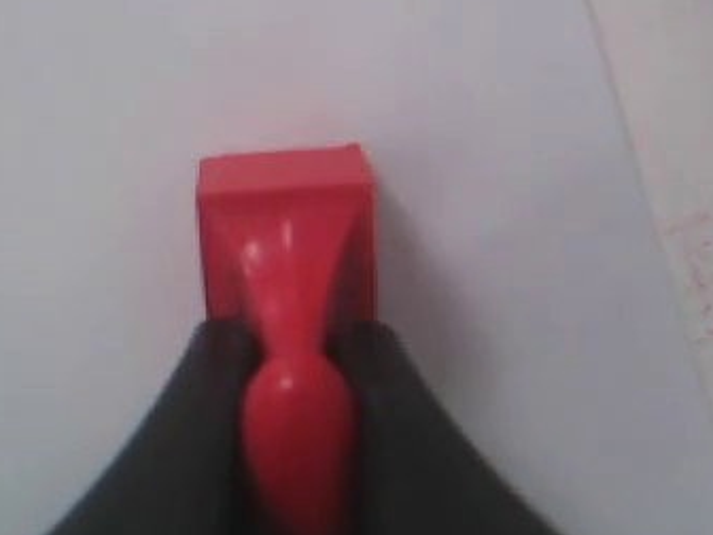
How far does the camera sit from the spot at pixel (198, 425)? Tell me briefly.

Approximately 9.9 cm.

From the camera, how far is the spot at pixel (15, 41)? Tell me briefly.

Roughly 12.7 cm.

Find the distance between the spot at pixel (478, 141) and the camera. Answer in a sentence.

Its depth is about 14.0 cm.

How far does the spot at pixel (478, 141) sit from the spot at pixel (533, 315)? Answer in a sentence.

I'd say 2.7 cm.

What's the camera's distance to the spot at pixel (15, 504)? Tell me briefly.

About 15.1 cm.

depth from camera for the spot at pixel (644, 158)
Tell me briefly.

Estimated at 14.4 cm.

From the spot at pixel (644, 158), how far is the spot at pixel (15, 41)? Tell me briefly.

Estimated: 8.4 cm.

